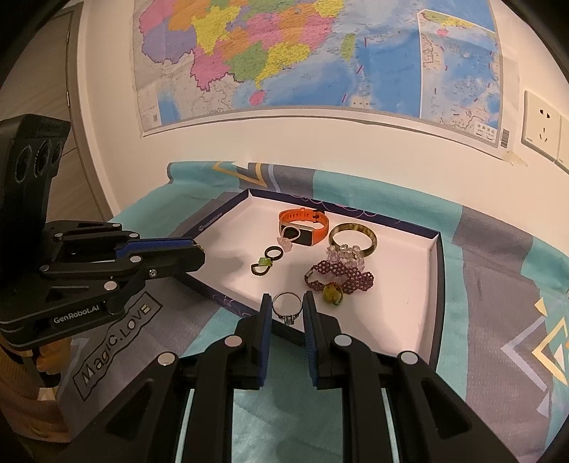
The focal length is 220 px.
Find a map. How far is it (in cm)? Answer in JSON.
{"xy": [334, 63], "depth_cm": 23.7}
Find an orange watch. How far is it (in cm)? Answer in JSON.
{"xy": [303, 235], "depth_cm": 26.4}
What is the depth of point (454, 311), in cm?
17.4
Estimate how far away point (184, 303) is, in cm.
21.6
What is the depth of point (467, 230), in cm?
25.7
